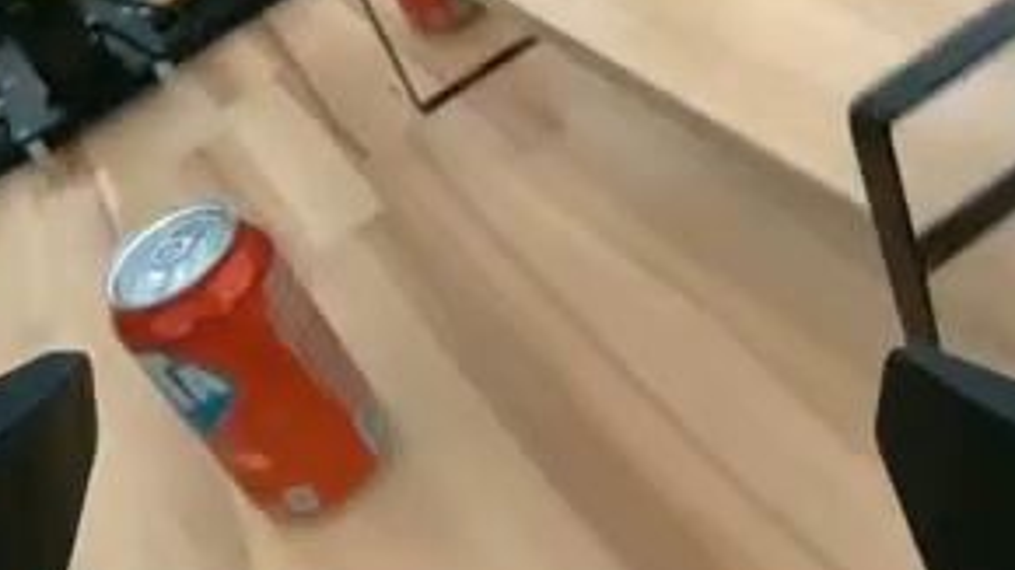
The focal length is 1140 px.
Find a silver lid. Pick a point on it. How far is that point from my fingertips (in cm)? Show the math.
Where the fingertips would meet: pixel (505, 392), depth ≈ 10.9 cm
Silver lid: pixel (180, 243), depth ≈ 40.4 cm
Ahead = object depth − fingertip depth = 40.4 − 10.9 = 29.5 cm
Right of the fingertips ≈ -8.6 cm
Down from the fingertips ≈ -0.3 cm
Total distance = √(ahead² + right² + down²) = √(29.5² + (-8.6)² + (-0.3)²) = 30.7 cm
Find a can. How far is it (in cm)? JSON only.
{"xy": [229, 333], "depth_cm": 38.6}
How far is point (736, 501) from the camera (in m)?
0.38
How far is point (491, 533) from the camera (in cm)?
40.6
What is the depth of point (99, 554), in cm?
48.2
